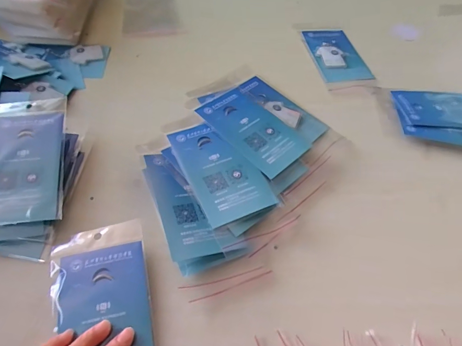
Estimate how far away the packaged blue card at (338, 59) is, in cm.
55.7
